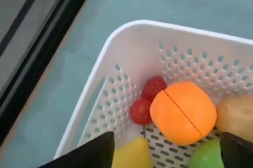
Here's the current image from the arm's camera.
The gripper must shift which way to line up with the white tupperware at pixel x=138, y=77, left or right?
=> left
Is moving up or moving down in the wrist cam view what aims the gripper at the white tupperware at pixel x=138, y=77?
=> up
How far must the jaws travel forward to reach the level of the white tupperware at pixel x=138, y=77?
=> roughly 7.8 centimetres
